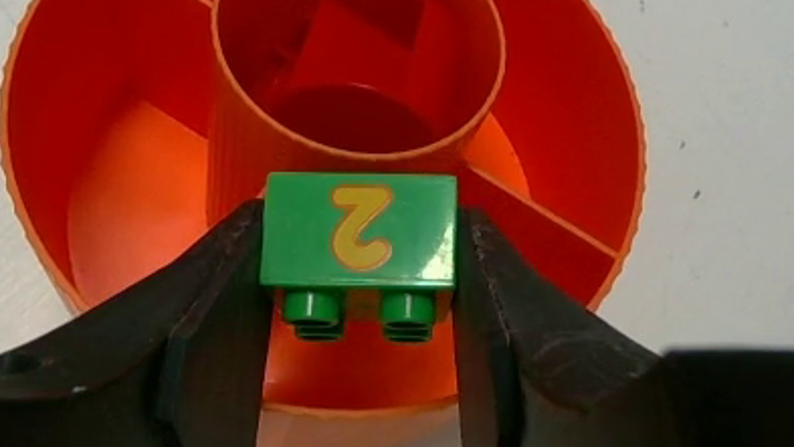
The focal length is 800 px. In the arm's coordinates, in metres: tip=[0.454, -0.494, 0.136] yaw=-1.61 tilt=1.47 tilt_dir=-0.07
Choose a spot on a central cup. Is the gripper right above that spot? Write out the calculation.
Central cup: at (239, 114)
Going straight down, the gripper lands at: (364, 220)
Error right in the picture ≈ -0.026 m
Error up in the picture ≈ 0.020 m
Picture right, in the arm's axes = (cos(yaw), sin(yaw)) = (cos(-1.61), sin(-1.61)) = (-0.039, -0.999)
Picture up, in the arm's axes = (-sin(yaw), cos(yaw)) = (0.999, -0.039)
Move = error right · picture right + error up · picture up = -0.026 · (-0.039, -0.999) + 0.020 · (0.999, -0.039) = (0.021, 0.025) m
Goal = tip + move = (0.454, -0.494) + (0.021, 0.025) = (0.475, -0.469) m
Length of the move = √(0.021² + 0.025²) = 0.033 m
Lined up (within 0.02 m)? 0.033 ≥ 0.02, so no
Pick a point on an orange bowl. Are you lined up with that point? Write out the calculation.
Orange bowl: at (580, 71)
Going straight down, the gripper lands at: (364, 220)
Error right in the picture ≈ 0.063 m
Error up in the picture ≈ 0.067 m
Picture right, in the arm's axes = (cos(yaw), sin(yaw)) = (cos(-1.61), sin(-1.61)) = (-0.039, -0.999)
Picture up, in the arm's axes = (-sin(yaw), cos(yaw)) = (0.999, -0.039)
Move = error right · picture right + error up · picture up = 0.063 · (-0.039, -0.999) + 0.067 · (0.999, -0.039) = (0.064, -0.066) m
Goal = tip + move = (0.454, -0.494) + (0.064, -0.066) = (0.518, -0.560) m
Length of the move = √(0.064² + (-0.066)²) = 0.092 m
Lined up (within 0.02 m)? 0.092 ≥ 0.02, so no
